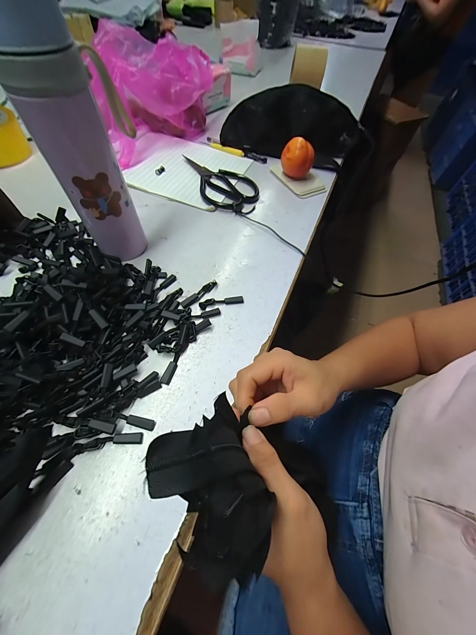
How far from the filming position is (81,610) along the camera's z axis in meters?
0.16

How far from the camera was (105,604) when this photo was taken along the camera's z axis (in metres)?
0.16

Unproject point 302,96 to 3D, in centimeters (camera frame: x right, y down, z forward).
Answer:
(12.1, -41.3, 43.8)

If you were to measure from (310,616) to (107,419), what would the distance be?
0.20 m

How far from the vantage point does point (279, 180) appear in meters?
0.45

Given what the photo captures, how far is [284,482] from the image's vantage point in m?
0.15

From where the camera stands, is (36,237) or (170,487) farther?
(36,237)

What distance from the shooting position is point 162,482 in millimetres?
103

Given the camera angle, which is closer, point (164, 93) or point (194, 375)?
point (194, 375)

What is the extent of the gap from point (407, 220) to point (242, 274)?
1977 mm

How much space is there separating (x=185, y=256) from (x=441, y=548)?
361 mm

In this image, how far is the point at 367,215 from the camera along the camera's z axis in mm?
1611

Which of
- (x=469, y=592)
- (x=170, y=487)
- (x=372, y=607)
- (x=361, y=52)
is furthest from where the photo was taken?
(x=361, y=52)

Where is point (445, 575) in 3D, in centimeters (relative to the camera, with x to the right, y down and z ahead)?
(12.3, 15.3, 13.9)

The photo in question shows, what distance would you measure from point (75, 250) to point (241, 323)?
0.840 feet

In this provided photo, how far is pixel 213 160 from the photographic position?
0.47 metres

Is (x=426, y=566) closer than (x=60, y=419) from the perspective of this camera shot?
Yes

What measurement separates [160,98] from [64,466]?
56.9cm

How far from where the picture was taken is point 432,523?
154 millimetres

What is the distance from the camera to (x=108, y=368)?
0.23 metres

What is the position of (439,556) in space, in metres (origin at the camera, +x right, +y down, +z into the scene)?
(0.124, 0.147, 0.144)

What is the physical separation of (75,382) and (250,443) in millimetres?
177

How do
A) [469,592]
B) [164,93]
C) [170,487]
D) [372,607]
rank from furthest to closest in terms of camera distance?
[164,93], [372,607], [469,592], [170,487]
